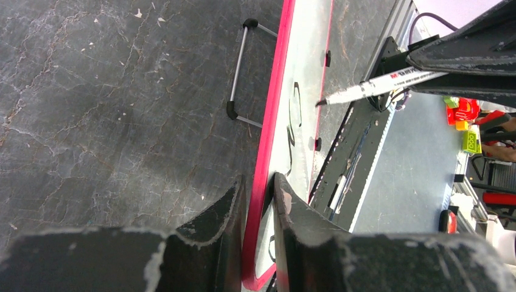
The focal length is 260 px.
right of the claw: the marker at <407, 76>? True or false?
true
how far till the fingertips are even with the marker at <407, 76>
0.049 m
